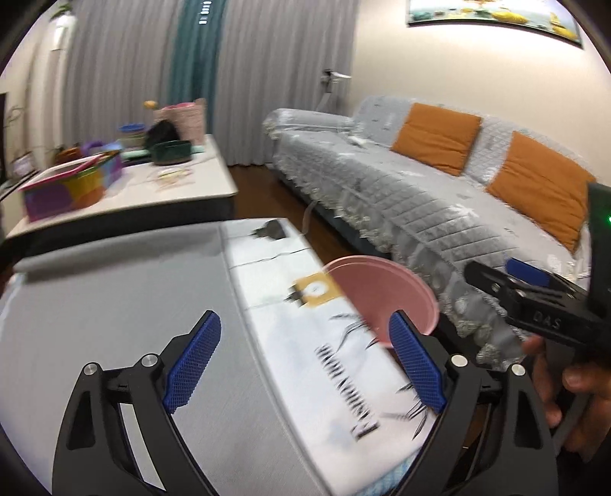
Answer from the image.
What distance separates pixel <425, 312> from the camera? Maybe 427 millimeters.
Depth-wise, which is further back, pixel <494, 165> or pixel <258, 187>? Looks like pixel <258, 187>.
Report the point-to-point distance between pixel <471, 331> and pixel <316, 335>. Best guess: 485 millimeters.
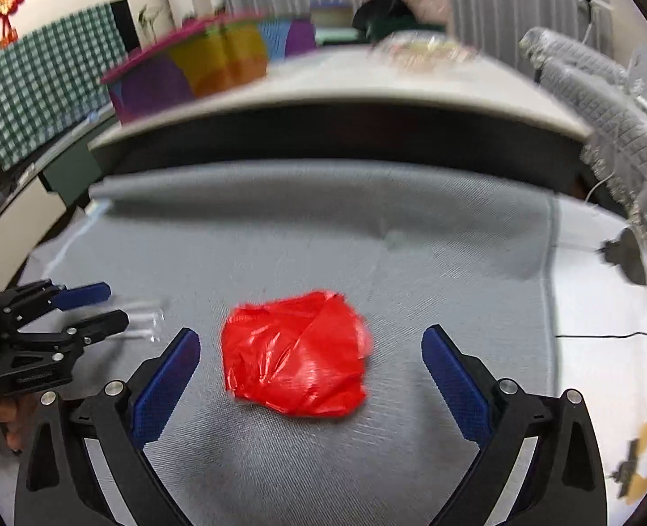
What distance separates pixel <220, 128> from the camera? Maybe 204 millimeters.
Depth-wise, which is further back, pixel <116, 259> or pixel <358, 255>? Looks like pixel <116, 259>.
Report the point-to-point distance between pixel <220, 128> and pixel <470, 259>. Best guess: 221 millimeters.
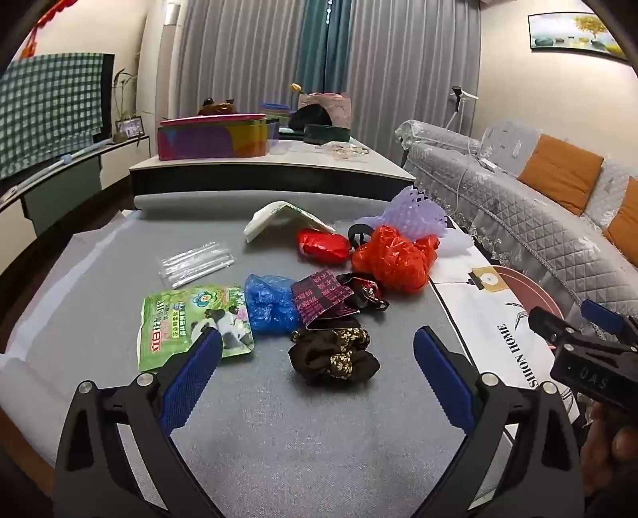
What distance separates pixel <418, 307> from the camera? Maybe 275 millimeters.
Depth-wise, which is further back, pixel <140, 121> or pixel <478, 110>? Looks like pixel <478, 110>.
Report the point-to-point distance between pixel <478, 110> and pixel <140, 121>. Best guess: 2996 millimeters.
